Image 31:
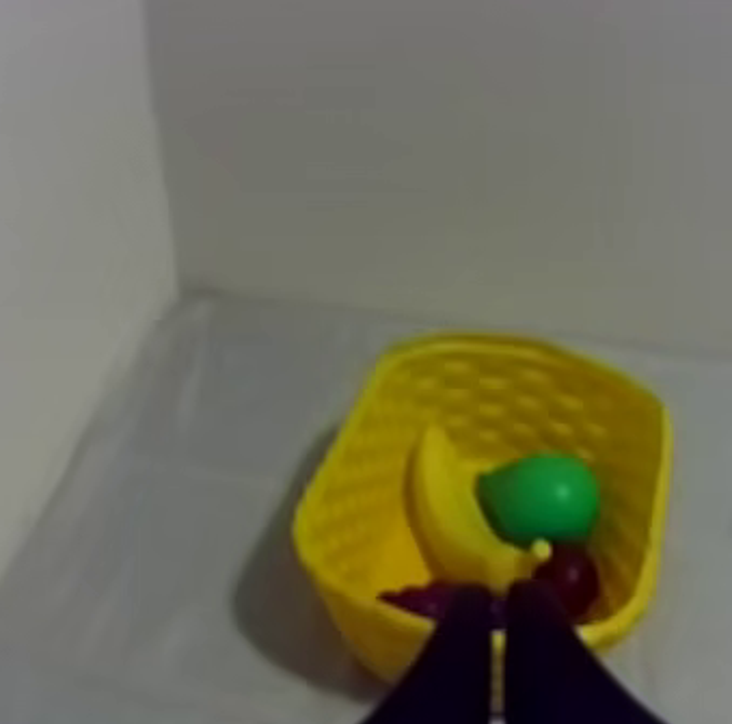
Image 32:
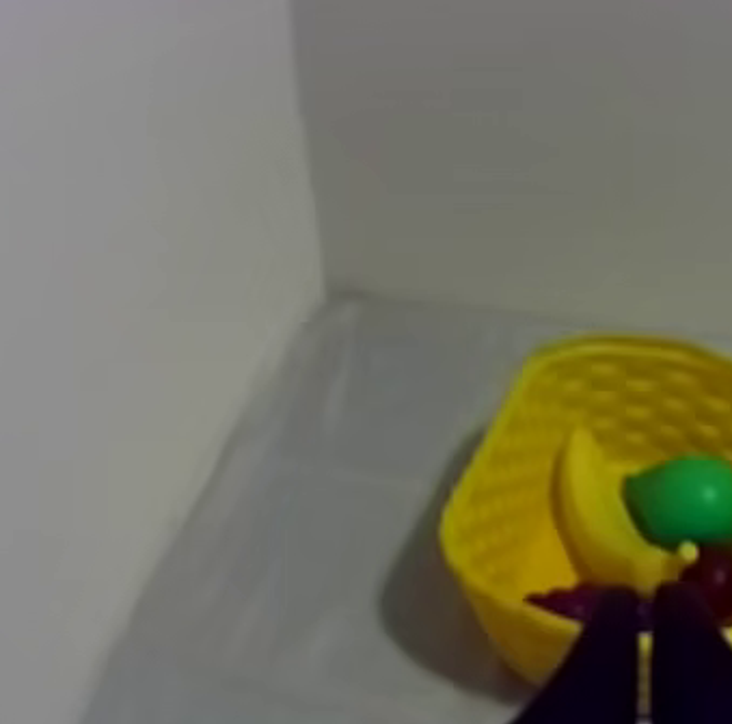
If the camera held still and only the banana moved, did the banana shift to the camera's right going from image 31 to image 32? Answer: yes
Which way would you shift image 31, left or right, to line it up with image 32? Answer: right
